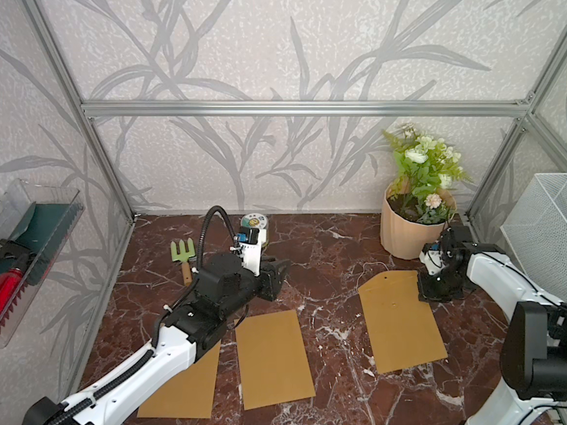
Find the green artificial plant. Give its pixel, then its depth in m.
(428, 169), 0.928 m
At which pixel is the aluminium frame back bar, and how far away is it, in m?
(520, 108), 0.953 m
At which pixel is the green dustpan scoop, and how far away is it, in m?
(46, 219), 0.770 m
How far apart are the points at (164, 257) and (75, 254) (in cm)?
23.8
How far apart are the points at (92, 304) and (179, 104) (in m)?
0.627
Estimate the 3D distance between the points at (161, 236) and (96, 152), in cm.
31.0
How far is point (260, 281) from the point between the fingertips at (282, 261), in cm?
10.2
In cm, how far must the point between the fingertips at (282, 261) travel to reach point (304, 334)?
26.7
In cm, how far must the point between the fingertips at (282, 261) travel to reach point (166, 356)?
33.1
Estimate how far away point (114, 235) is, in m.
1.191
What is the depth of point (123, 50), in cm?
86.6
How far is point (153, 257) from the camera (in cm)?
111.4
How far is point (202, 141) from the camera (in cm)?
106.0
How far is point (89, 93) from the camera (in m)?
0.938
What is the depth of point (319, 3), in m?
0.797
